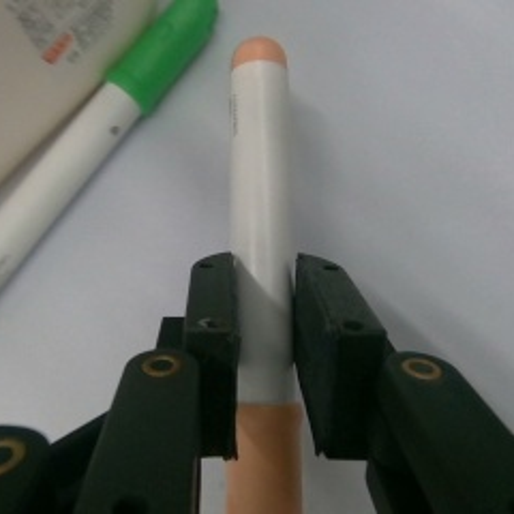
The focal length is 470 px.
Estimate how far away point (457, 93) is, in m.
0.151
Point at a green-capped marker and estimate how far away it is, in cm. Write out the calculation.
Position in the image: (76, 161)
Opposite edges: (54, 143), (92, 174)
Apparent span = √((92 - 54)² + (174 - 143)²) = 49 px
True span ≈ 1.5 cm
Depth = focal length · true span / apparent span = 470 · 1.5 / 49 = 14.4 cm
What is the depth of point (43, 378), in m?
0.140
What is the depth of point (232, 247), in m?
0.102
